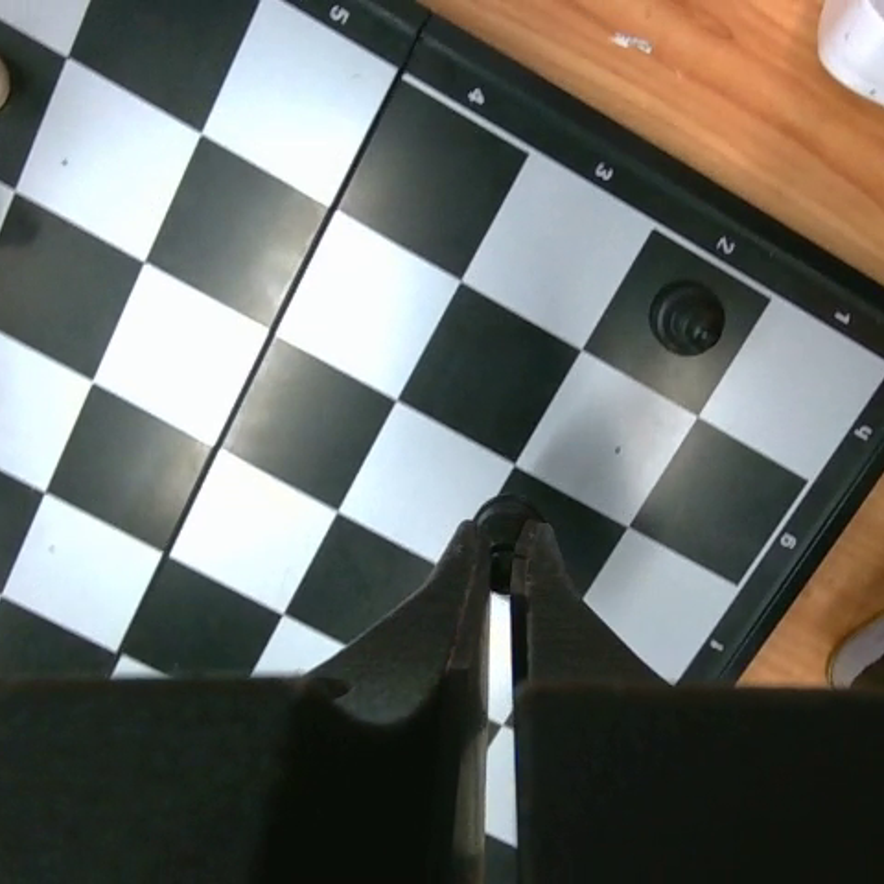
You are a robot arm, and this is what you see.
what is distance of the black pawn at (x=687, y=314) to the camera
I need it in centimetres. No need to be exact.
About 18 centimetres

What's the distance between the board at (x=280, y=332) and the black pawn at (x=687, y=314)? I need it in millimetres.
About 93 millimetres

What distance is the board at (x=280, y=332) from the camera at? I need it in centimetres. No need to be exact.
About 18 centimetres

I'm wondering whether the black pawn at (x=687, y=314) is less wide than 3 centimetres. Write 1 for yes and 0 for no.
1

